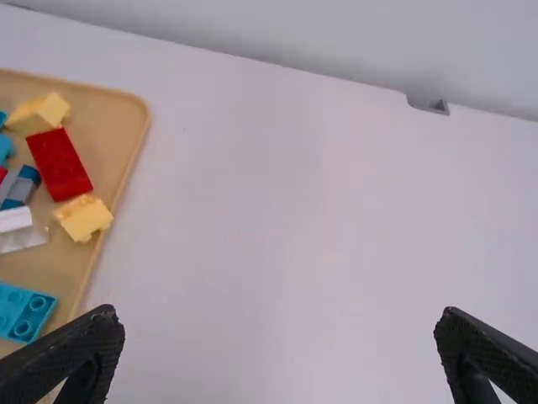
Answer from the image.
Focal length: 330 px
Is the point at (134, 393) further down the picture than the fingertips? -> yes
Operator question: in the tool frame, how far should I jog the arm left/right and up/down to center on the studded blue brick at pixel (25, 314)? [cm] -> left 16.8 cm, then down 8.9 cm
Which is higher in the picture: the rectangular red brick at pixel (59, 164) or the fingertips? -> the rectangular red brick at pixel (59, 164)
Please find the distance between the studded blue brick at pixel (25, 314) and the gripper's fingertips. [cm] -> 21.2 cm
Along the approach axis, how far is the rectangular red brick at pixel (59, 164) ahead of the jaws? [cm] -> 19.5 cm
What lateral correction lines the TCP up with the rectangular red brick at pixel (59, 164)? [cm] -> left 18.6 cm
